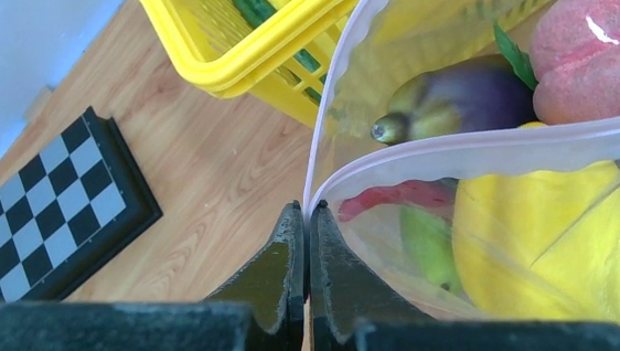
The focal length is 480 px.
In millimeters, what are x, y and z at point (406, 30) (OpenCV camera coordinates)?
(38, -57, 184)

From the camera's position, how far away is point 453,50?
8.35 inches

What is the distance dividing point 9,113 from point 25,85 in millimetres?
44

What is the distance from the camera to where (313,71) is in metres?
0.31

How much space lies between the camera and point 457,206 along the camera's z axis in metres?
0.21

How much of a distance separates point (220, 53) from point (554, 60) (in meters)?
0.19

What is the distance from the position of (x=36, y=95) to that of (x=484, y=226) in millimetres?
653

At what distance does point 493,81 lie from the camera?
21.3 cm

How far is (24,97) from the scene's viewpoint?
2.109 ft

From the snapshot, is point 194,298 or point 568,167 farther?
point 194,298

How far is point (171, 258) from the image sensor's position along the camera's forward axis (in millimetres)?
508

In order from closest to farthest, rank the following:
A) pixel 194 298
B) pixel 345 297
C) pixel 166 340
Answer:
pixel 166 340, pixel 345 297, pixel 194 298

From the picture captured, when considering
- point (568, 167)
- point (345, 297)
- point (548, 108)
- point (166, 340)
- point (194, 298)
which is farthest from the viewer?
point (194, 298)

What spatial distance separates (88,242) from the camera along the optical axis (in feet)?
1.66

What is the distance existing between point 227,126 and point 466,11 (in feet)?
1.21

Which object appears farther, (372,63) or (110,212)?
(110,212)

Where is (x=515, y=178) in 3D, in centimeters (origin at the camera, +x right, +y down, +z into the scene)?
(8.1, 0.1, 18.7)

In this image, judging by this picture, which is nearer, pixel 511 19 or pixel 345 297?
pixel 345 297

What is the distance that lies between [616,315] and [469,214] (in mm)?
68

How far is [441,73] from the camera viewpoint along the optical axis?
0.695 ft

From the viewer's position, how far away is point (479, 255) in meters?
0.20

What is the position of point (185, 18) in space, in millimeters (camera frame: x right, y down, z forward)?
(-74, -94, 280)

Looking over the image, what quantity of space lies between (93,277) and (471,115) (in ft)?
1.56
